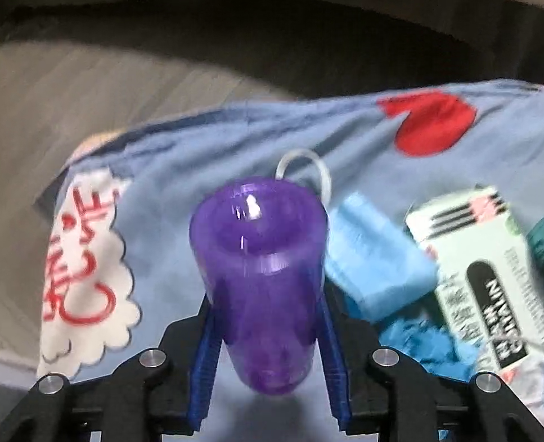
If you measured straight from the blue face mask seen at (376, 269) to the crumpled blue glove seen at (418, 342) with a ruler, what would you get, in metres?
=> roughly 0.05 m
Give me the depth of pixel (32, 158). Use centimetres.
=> roughly 59 cm
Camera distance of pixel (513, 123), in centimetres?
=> roughly 25 cm
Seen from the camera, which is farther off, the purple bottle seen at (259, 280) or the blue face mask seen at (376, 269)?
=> the blue face mask
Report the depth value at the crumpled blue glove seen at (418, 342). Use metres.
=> roughly 0.16 m
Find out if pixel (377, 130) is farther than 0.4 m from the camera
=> no
